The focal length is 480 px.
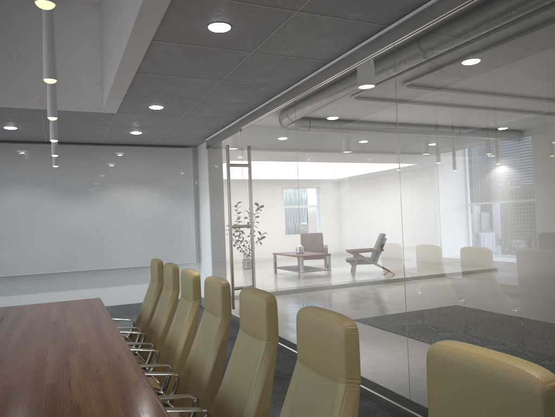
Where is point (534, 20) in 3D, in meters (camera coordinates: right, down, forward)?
(1.63, -1.19, 3.05)

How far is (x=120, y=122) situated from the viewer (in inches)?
308

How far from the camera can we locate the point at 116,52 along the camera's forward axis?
517 centimetres

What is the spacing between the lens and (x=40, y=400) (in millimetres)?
2560

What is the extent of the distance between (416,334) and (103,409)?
270 cm

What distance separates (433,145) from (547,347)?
5.55 ft

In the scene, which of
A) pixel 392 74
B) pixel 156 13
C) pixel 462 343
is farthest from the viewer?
pixel 392 74

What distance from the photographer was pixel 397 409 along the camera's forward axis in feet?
14.4

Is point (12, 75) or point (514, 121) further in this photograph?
point (12, 75)

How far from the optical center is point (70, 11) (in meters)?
6.76

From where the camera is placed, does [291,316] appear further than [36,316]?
Yes

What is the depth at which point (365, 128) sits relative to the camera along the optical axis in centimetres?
475

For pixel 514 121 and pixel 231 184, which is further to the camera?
pixel 231 184

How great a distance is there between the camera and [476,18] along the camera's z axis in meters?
3.47

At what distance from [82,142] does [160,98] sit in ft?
12.7

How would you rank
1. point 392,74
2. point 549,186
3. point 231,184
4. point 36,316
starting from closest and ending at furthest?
point 549,186, point 392,74, point 36,316, point 231,184

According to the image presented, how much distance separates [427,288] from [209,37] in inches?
116

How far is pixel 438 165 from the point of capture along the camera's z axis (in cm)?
385

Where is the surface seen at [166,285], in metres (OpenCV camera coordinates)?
(-1.15, 0.80, 4.99)

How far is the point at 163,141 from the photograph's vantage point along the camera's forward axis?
9.77 metres

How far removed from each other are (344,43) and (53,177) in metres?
6.88

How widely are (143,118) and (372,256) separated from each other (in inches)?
181

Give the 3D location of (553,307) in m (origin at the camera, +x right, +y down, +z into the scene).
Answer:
(1.71, 0.61, 2.98)
